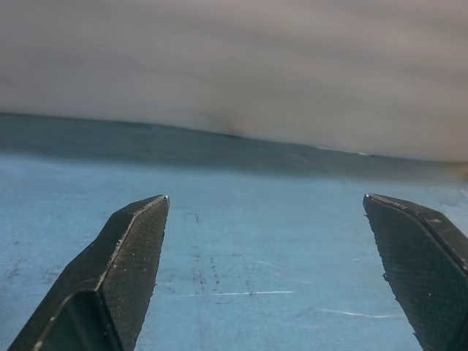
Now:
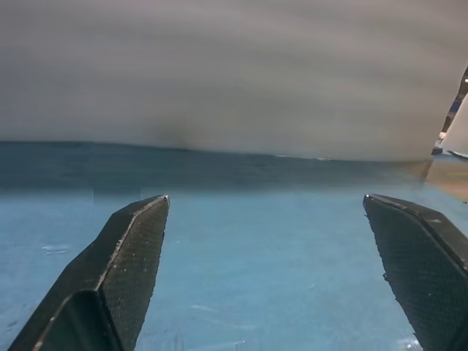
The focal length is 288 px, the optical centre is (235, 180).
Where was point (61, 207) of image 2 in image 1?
[137, 178]
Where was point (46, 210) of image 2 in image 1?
[125, 179]
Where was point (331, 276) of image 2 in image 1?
[375, 255]
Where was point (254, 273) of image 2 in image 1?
[306, 245]
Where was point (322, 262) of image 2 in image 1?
[367, 243]
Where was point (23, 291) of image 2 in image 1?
hidden
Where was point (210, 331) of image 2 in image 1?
[274, 284]
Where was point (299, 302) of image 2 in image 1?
[347, 271]
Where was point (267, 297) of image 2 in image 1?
[318, 264]
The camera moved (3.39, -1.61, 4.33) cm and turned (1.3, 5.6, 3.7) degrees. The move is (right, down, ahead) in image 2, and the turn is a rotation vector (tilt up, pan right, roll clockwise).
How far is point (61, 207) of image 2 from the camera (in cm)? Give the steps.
Same point in image 1: (137, 178)
Lens distortion: small
Without the rotation = (137, 178) rotated by (-1.3, -5.6, -3.7) degrees = (105, 192)
Parallax in x = 105 - 61 = 44 px
Pixels from centre = 105 - 235 = -130 px
Depth = (focal length * move right - pixels from centre * move ahead) / parallax = (288 * 3.39 - (-130) * 4.33) / 44 = (976.32 - (-562.9)) / 44 = 1539.22 / 44 = 35.0 cm
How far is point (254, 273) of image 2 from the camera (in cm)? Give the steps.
Same point in image 1: (306, 245)
Lens distortion: small
Without the rotation = (306, 245) rotated by (-1.3, -5.6, -3.7) degrees = (281, 247)
Parallax in x = 281 - 254 = 27 px
Pixels from centre = 281 - 235 = 46 px
Depth = (focal length * move right - pixels from centre * move ahead) / parallax = (288 * 3.39 - 46 * 4.33) / 27 = (976.32 - 199.18) / 27 = 777.14 / 27 = 28.8 cm
